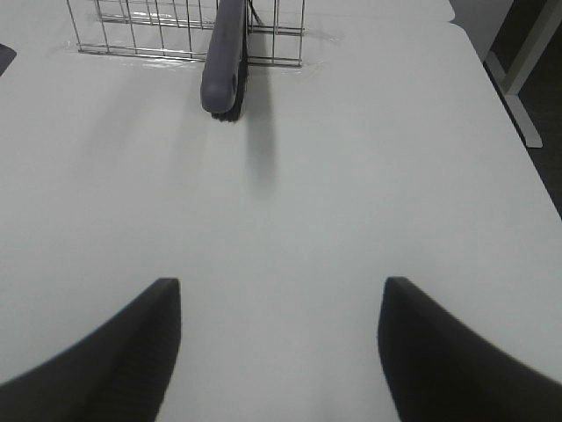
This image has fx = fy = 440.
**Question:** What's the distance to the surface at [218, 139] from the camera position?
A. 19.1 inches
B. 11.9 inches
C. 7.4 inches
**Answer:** A.

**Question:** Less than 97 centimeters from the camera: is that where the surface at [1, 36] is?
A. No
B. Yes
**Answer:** B.

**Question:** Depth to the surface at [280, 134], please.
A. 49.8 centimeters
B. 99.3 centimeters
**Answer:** A.

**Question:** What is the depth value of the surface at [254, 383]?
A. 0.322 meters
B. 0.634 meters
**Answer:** A.

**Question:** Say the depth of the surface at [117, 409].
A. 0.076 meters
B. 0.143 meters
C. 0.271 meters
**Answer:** A.

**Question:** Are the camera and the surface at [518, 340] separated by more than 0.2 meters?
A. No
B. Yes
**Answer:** B.

